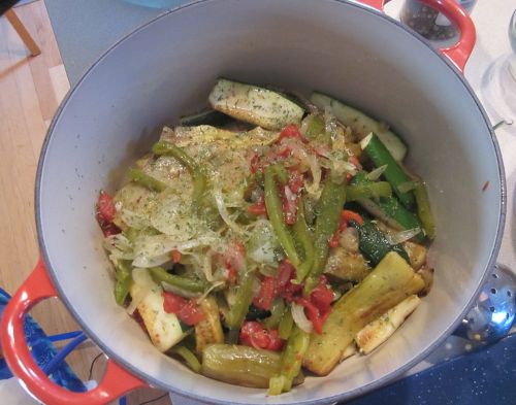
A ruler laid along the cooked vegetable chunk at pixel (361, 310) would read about 9.0 cm.
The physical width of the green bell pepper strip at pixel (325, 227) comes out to 1.3 cm.
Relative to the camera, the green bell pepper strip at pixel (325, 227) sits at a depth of 49.6 cm.
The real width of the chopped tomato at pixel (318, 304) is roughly 2.2 cm.
